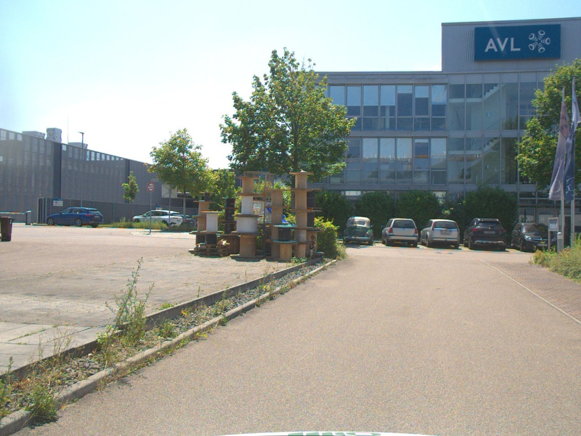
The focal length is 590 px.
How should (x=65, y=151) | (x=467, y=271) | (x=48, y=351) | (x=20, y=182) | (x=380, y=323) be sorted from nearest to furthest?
(x=48, y=351) < (x=380, y=323) < (x=467, y=271) < (x=20, y=182) < (x=65, y=151)

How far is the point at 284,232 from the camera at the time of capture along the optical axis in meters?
19.0

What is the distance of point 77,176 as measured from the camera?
73.2m

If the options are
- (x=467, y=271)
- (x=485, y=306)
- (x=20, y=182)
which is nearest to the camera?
(x=485, y=306)

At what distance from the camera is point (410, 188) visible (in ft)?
135

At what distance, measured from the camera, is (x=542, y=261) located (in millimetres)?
21476

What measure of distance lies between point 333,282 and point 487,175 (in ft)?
102

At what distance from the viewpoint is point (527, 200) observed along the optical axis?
4454cm

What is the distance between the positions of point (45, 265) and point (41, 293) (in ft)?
20.0

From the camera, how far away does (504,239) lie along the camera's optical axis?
30.3 m

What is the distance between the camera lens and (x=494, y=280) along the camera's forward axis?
15.0 m

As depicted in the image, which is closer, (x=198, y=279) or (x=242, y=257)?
(x=198, y=279)

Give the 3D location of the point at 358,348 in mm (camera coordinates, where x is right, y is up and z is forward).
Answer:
(834, -1515, 7114)

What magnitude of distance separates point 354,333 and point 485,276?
29.7 feet

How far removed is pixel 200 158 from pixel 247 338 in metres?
35.6

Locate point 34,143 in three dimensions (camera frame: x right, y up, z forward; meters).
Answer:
(-28.05, 7.77, 64.96)

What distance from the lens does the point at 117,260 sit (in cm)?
1793

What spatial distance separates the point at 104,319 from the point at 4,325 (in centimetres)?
117

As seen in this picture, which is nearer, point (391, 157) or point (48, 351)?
point (48, 351)

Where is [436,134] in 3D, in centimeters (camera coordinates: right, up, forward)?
(1031, 558, 4109)

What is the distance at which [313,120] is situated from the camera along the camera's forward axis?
102 ft

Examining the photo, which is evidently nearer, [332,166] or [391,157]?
[332,166]

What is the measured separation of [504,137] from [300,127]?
54.6 ft
